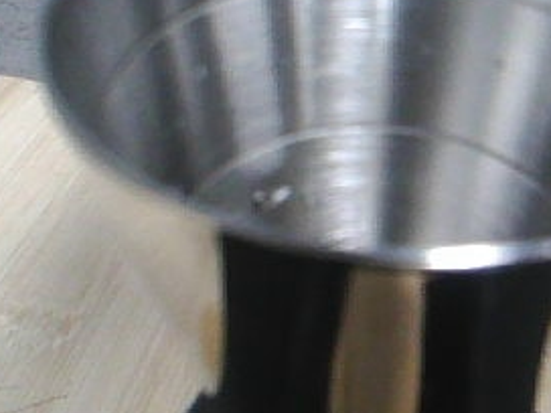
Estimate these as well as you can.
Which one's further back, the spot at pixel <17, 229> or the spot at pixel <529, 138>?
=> The spot at pixel <17, 229>.
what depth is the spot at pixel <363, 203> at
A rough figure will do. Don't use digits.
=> Nine centimetres.
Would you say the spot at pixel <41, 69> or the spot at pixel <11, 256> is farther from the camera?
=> The spot at pixel <11, 256>.
